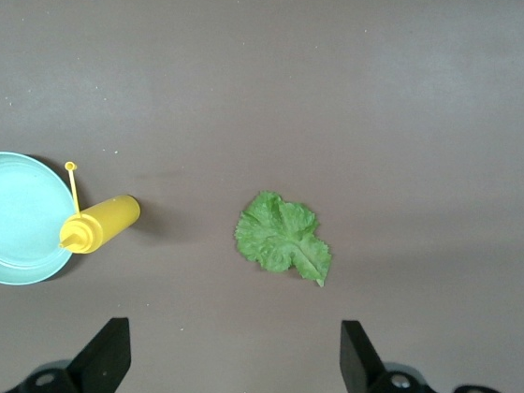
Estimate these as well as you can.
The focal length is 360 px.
How far to the left or right of where the gripper is pointing is the yellow squeeze bottle @ column 94, row 225? In cm, please. Format: JSON Count right as positive.
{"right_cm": -18}

Work out how far left or right the lettuce leaf @ column 275, row 228 is from the claw. In cm, please. Format: JSON Positive means right.
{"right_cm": 3}

Approach-axis distance from fingertips to the yellow squeeze bottle @ column 94, row 225, please. In cm, please. Format: JSON
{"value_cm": 25}

Tell me how far into the scene the lettuce leaf @ column 275, row 228 sits, measured from the camera. In cm, please. Format: JSON
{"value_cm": 54}

